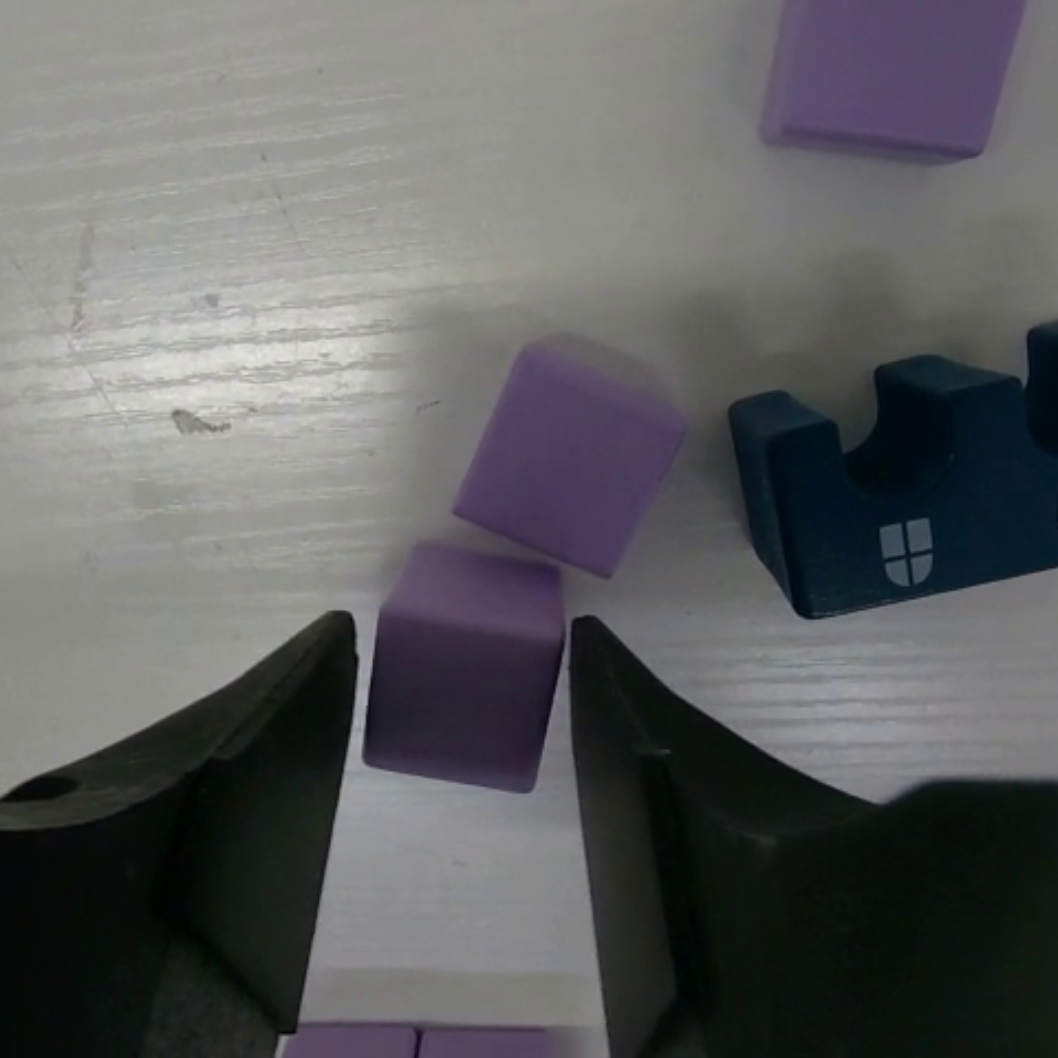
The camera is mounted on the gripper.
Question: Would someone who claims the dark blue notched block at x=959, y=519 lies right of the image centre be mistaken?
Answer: no

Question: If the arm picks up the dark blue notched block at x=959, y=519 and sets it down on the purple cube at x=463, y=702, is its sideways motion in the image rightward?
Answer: no

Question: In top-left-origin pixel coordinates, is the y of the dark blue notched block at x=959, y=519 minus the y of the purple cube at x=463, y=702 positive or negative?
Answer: negative

